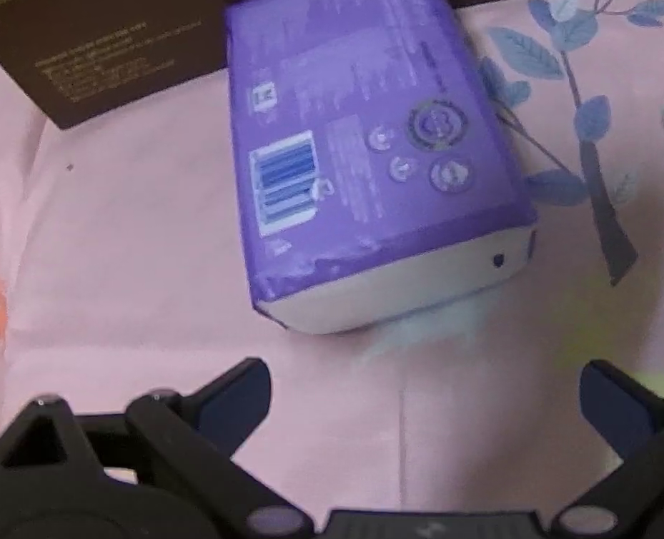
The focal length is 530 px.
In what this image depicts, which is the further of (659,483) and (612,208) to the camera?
(612,208)

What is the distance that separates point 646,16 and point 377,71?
19.8 cm

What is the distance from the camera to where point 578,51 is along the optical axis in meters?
0.257

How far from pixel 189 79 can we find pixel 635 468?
0.308 meters

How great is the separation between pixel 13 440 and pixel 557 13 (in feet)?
1.053

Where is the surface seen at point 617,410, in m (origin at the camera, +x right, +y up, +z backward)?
(0.066, -0.035, -0.110)

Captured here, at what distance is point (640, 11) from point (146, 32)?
0.291m

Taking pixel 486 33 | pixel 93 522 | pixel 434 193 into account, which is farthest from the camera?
pixel 486 33

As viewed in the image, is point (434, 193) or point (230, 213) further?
point (230, 213)

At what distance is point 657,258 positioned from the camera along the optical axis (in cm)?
20.7

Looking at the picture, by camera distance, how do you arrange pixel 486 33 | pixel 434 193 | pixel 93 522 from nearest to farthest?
1. pixel 93 522
2. pixel 434 193
3. pixel 486 33

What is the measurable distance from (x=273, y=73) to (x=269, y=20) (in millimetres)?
35

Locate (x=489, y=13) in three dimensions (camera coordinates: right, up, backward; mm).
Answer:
(88, 150, -275)

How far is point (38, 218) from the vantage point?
29.8 cm

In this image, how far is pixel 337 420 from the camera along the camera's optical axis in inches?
8.55

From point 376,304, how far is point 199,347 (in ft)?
0.303

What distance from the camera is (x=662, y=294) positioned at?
7.92 inches

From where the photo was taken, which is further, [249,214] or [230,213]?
[230,213]

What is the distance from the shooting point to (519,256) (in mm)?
193

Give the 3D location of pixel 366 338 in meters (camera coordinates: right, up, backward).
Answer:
(0.014, -0.030, -0.226)

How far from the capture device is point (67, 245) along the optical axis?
0.283 m

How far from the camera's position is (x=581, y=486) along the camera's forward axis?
184mm

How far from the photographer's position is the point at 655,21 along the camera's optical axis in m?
0.253
